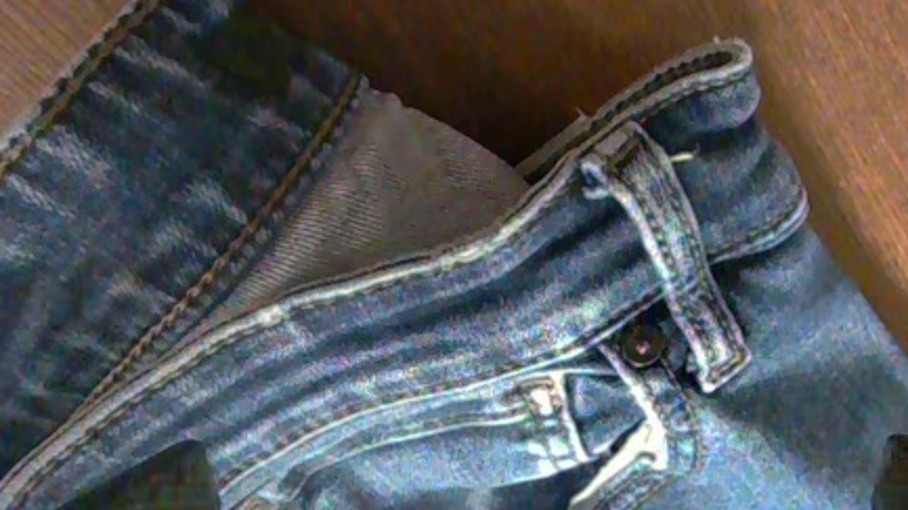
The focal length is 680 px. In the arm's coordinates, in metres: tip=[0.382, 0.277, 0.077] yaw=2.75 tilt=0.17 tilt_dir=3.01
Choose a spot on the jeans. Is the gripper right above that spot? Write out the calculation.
Jeans: at (542, 383)
Going straight down, the gripper lands at: (513, 325)
Gap right in the image ~ 0.006 m
Gap up in the image ~ -0.016 m
Image right, in the arm's axes = (cos(yaw), sin(yaw)) = (cos(2.75), sin(2.75)) = (-0.924, 0.382)
Image up, in the arm's axes = (-sin(yaw), cos(yaw)) = (-0.382, -0.924)
Move = gap right * image right + gap up * image up = 0.006 * (-0.924, 0.382) + (-0.016) * (-0.382, -0.924) = (0.001, 0.017) m
New position = tip + move = (0.382, 0.277) + (0.001, 0.017) = (0.383, 0.294) m
Length of the move = sqrt(0.001**2 + 0.017**2) = 0.017 m
Lined up (within 0.02 m)? 0.017 < 0.02, so yes
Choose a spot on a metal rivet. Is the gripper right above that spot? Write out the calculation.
Metal rivet: at (644, 338)
Going straight down, the gripper lands at: (513, 325)
Gap right in the image ~ 0.026 m
Gap up in the image ~ -0.006 m
Image right, in the arm's axes = (cos(yaw), sin(yaw)) = (cos(2.75), sin(2.75)) = (-0.924, 0.382)
Image up, in the arm's axes = (-sin(yaw), cos(yaw)) = (-0.382, -0.924)
Move = gap right * image right + gap up * image up = 0.026 * (-0.924, 0.382) + (-0.006) * (-0.382, -0.924) = (-0.022, 0.015) m
New position = tip + move = (0.382, 0.277) + (-0.022, 0.015) = (0.360, 0.292) m
Length of the move = sqrt((-0.022)**2 + 0.015**2) = 0.027 m
Lined up (within 0.02 m)? 0.027 >= 0.02, so no
